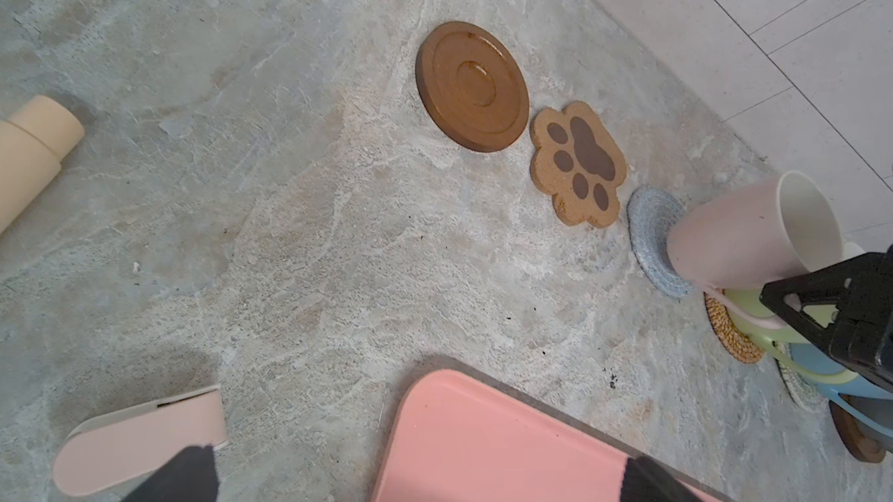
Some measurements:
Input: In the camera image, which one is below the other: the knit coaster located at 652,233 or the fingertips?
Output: the fingertips
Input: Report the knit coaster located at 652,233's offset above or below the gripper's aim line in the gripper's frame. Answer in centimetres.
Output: down by 13.1 cm
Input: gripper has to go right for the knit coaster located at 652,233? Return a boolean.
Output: true
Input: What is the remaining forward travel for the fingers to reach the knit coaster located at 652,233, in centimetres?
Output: 31.8 cm
